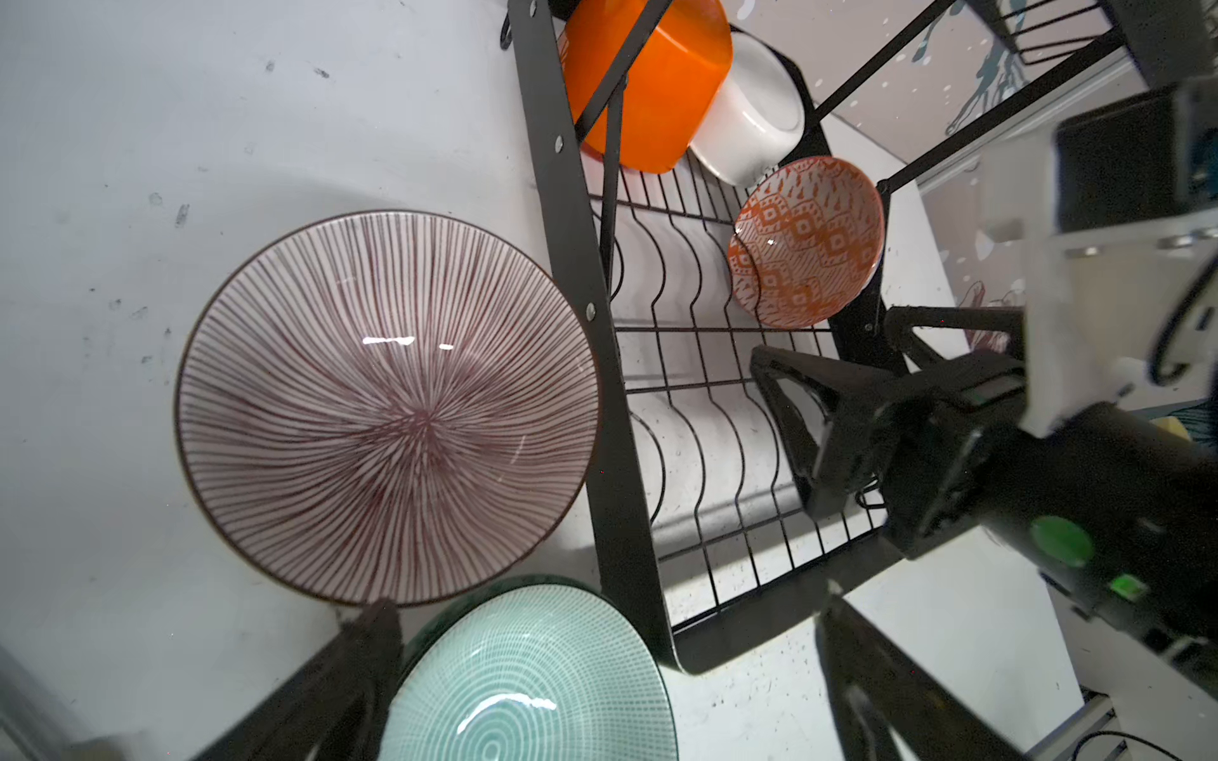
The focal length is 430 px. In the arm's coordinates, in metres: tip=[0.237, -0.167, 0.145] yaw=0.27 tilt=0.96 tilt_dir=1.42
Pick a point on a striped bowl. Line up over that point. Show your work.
Striped bowl: pixel (389, 408)
Going straight down, the gripper lands at: (500, 595)
Error right in the image ≈ -0.044 m
Error up in the image ≈ 0.061 m
Image right, in the arm's axes = (cos(yaw), sin(yaw)) = (cos(0.27), sin(0.27)) = (0.964, 0.267)
Image up, in the arm's axes = (-sin(yaw), cos(yaw)) = (-0.267, 0.964)
Move = error right * image right + error up * image up = -0.044 * (0.964, 0.267) + 0.061 * (-0.267, 0.964) = (-0.059, 0.047) m
Target = tip + move = (0.237, -0.167) + (-0.059, 0.047) = (0.178, -0.120) m
Distance to move = sqrt((-0.059)^2 + 0.047^2) = 0.075 m
Lined up before the move (within 0.02 m)? 0.075 >= 0.02, so no
